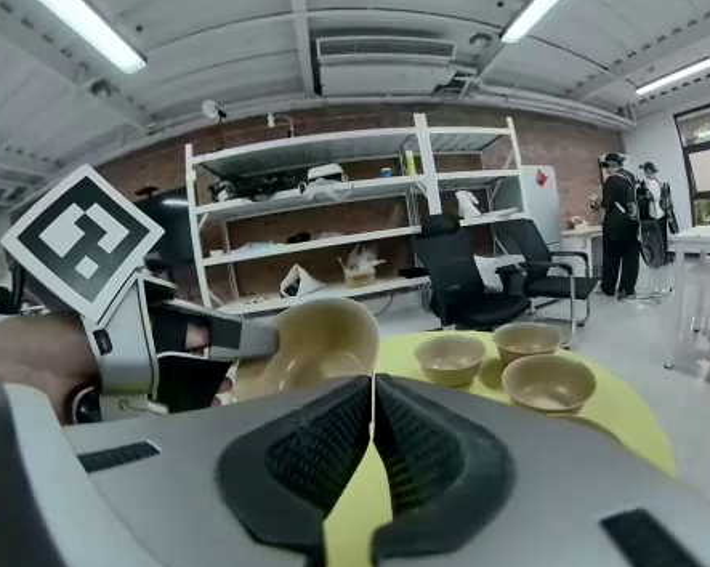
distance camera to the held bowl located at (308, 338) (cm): 21
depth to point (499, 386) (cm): 34
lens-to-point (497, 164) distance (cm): 254
